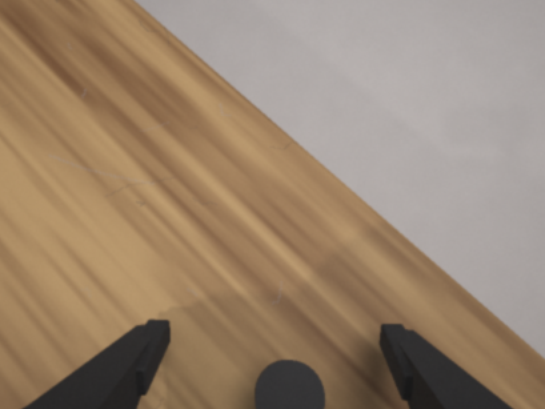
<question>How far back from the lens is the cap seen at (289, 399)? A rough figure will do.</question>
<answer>roughly 109mm</answer>
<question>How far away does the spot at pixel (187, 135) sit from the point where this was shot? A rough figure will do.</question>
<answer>roughly 151mm</answer>
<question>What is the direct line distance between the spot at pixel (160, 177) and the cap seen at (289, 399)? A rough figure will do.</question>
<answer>roughly 82mm</answer>
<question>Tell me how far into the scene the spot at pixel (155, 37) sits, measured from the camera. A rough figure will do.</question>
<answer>roughly 165mm</answer>
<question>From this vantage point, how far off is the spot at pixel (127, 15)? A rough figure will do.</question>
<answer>roughly 168mm</answer>
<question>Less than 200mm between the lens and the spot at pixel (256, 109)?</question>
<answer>yes</answer>
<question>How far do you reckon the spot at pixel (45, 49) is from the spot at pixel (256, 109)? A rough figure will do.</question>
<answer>roughly 85mm</answer>
